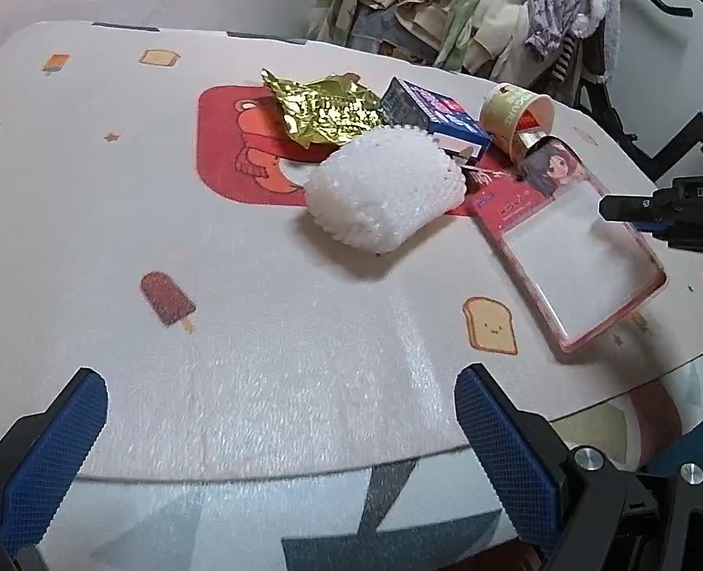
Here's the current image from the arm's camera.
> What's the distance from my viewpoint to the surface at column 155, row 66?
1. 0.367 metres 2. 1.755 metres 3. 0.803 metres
1
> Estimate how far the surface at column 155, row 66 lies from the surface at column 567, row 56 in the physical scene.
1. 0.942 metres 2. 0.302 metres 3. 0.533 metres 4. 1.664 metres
1
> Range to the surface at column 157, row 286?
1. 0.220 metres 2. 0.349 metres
1
